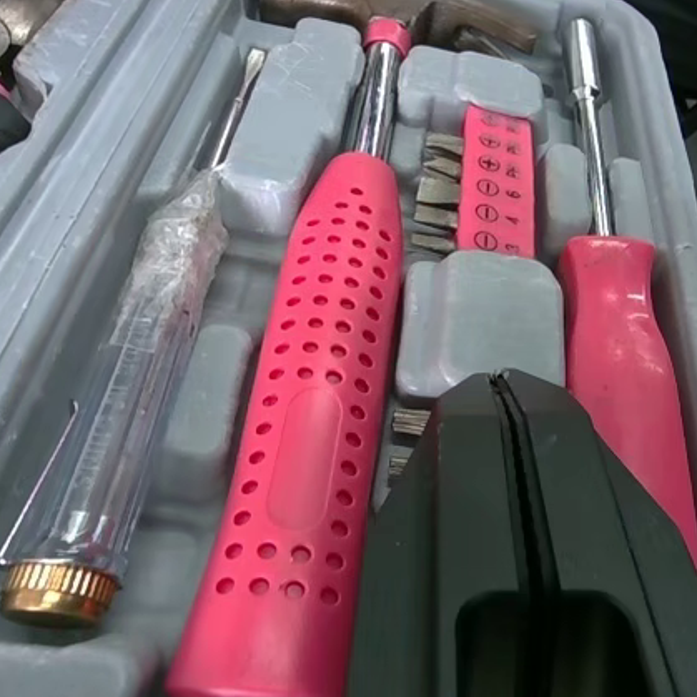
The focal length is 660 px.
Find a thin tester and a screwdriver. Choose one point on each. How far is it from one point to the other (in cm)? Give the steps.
Thin tester: pixel (123, 391), depth ≈ 9.6 cm
Screwdriver: pixel (622, 358), depth ≈ 11.2 cm
Gap in the image plane ≈ 7.7 cm
Depth gap = 11.2 - 9.6 = 1.6 cm
Straight-line distance = √(gap in the image plane² + depth gap²) = √(7.7² + 1.6²) = 7.9 cm
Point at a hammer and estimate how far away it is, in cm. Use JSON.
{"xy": [316, 441], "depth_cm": 9.1}
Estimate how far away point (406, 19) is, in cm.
16.6
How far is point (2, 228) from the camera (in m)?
0.10
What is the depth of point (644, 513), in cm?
6.5
